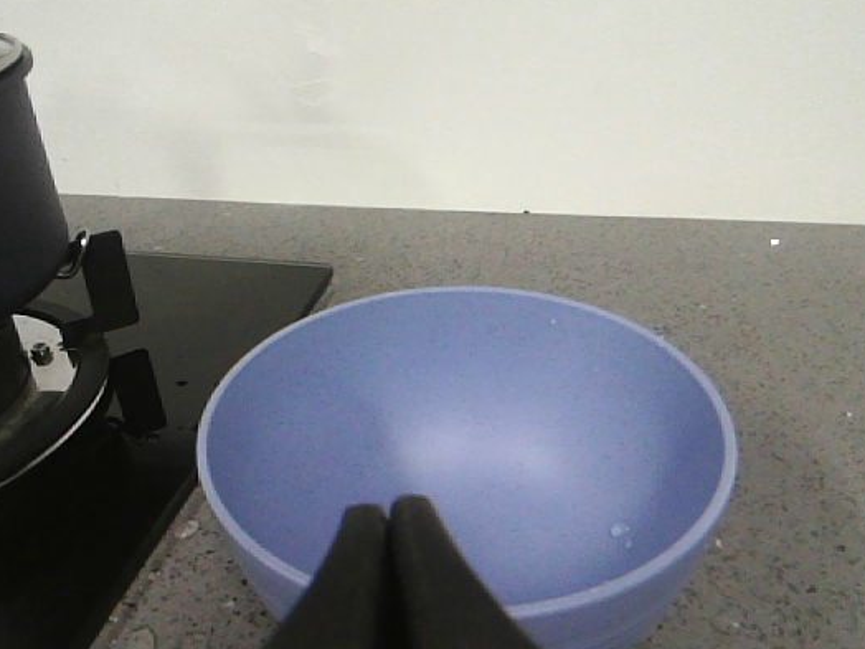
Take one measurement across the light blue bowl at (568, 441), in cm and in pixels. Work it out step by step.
Physical span ≈ 13.9 cm
Opposite edges: (206, 414), (719, 515)
Span in the image = √((719 - 206)² + (515 - 414)²) = 523 px
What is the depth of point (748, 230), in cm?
48.9
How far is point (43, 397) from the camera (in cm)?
35.3
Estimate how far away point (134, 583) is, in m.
0.277
